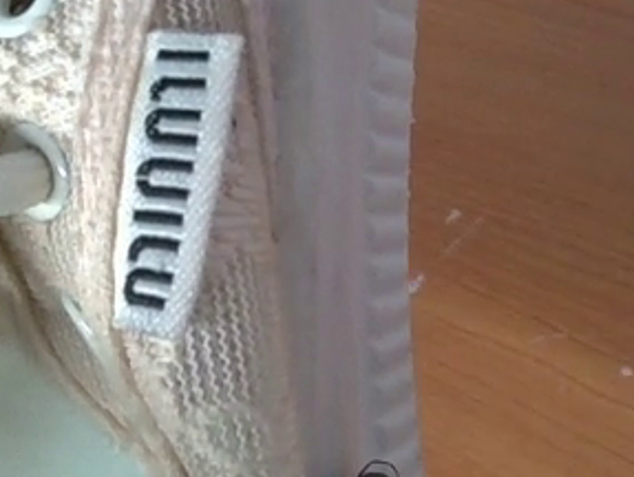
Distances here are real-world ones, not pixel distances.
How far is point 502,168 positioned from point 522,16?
3.51 inches

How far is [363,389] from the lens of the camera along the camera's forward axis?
0.096 meters

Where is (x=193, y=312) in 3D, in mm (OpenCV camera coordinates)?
(-10, 6, 70)

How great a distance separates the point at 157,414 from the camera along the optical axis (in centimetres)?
7.3

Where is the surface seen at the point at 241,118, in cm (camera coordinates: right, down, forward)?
(-0.6, -1.0, 7.4)

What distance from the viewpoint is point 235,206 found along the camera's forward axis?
0.238 feet

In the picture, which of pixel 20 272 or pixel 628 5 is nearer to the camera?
pixel 20 272

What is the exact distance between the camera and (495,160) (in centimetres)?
42.0

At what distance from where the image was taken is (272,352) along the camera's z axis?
0.241ft

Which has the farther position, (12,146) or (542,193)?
(542,193)

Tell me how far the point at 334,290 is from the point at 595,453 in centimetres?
29.1

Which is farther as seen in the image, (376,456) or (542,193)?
(542,193)

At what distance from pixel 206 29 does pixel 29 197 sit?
0.021 meters

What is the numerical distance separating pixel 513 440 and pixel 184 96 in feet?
1.049

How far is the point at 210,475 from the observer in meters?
0.072

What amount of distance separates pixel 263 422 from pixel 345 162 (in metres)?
0.032

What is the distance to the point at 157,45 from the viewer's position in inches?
2.82

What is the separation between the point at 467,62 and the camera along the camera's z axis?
44.9 cm

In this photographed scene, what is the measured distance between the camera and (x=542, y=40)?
17.24 inches

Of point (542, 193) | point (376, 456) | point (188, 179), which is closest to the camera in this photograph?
point (188, 179)

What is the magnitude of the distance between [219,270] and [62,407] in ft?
0.097

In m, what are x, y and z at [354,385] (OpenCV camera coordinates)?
(0.004, 0.016, 0.094)

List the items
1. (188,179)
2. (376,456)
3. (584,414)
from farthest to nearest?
(584,414)
(376,456)
(188,179)
